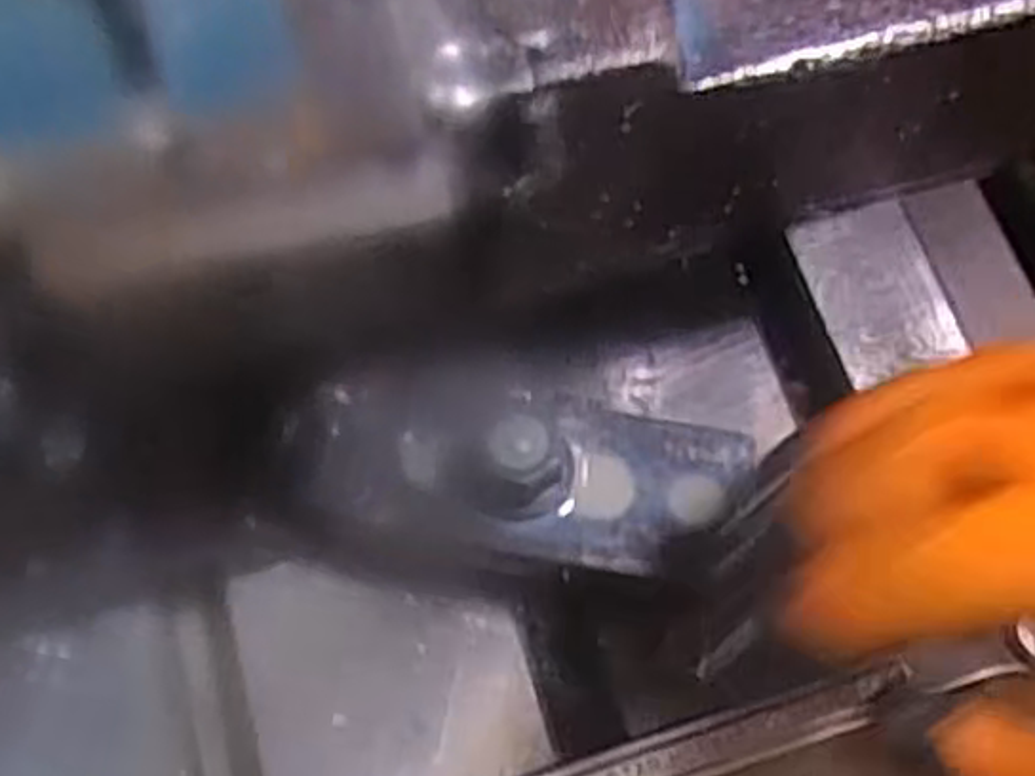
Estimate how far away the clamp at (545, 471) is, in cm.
36.8
